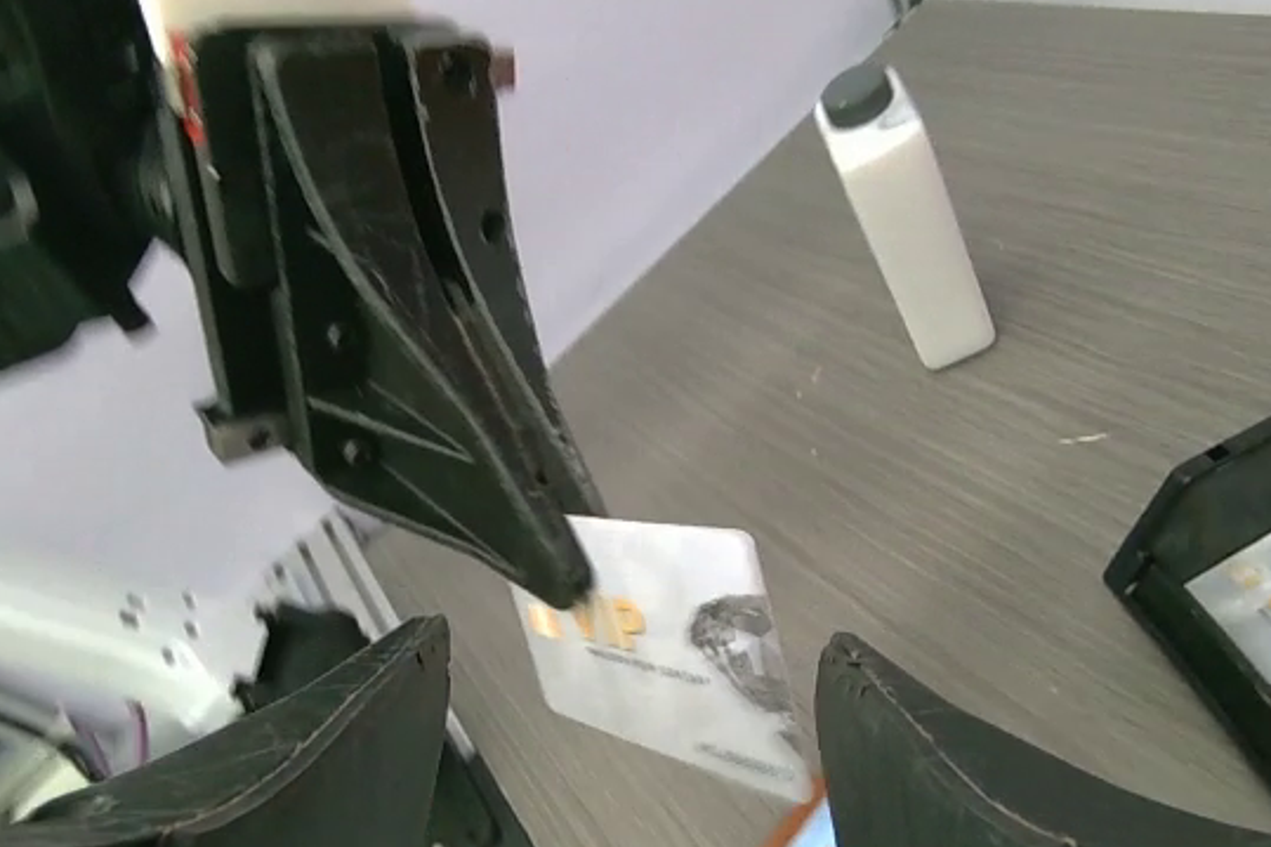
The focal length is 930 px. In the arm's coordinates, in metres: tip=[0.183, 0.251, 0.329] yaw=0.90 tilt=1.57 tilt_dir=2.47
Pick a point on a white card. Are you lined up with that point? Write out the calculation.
White card: pixel (666, 664)
Spot straight below the gripper: (728, 743)
Error right in the image ≈ -0.010 m
Error up in the image ≈ 0.018 m
Image right, in the arm's axes = (cos(yaw), sin(yaw)) = (cos(0.90), sin(0.90)) = (0.622, 0.783)
Image up, in the arm's axes = (-sin(yaw), cos(yaw)) = (-0.783, 0.622)
Move = error right * image right + error up * image up = -0.010 * (0.622, 0.783) + 0.018 * (-0.783, 0.622) = (-0.020, 0.003) m
Goal = tip + move = (0.183, 0.251) + (-0.020, 0.003) = (0.163, 0.254) m
Distance to move = sqrt((-0.020)^2 + 0.003^2) = 0.02022 m
Lined up (within 0.02 m)? 0.02022 >= 0.02, so no
